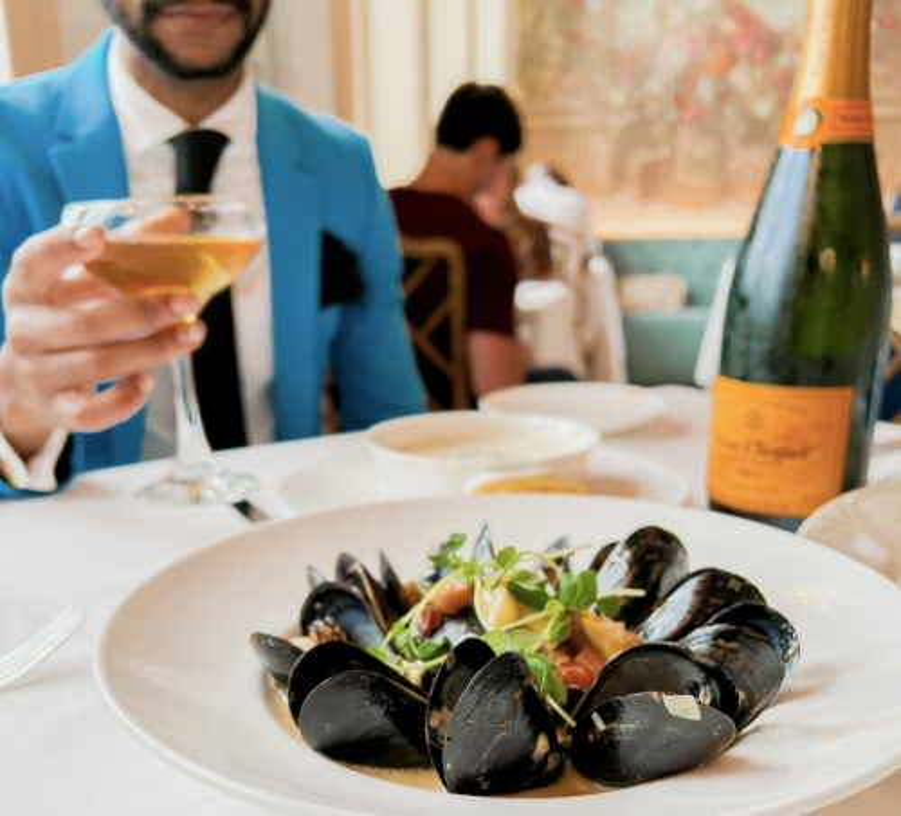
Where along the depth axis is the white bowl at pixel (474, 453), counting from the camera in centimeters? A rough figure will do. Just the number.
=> 73
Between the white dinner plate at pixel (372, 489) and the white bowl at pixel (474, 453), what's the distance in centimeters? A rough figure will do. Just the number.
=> 7
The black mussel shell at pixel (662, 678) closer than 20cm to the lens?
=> No.
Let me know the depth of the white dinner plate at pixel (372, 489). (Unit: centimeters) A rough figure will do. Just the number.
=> 69
